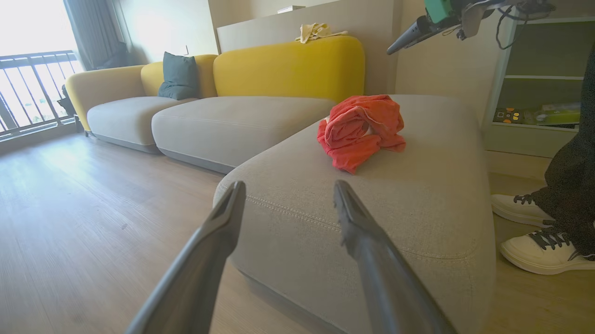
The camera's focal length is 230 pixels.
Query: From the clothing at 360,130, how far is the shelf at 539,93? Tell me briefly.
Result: Around 139.8 cm, point to point.
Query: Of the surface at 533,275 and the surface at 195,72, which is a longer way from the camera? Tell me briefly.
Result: The farther one is the surface at 195,72.
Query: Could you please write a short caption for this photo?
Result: A robot gripper faces a sofa in a bright living room with a wooden floor.
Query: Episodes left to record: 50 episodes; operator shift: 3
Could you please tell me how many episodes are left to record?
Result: There are 50 episodes left to record.
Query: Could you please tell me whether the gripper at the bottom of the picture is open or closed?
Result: The gripper is open, with its two fingers apart.
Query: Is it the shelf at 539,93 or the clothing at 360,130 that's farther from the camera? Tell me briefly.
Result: The shelf, it's more distant.
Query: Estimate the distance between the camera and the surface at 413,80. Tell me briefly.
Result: The camera is 146.2 cm from the surface at 413,80.
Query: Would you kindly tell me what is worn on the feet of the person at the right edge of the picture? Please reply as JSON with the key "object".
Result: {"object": "shoes"}
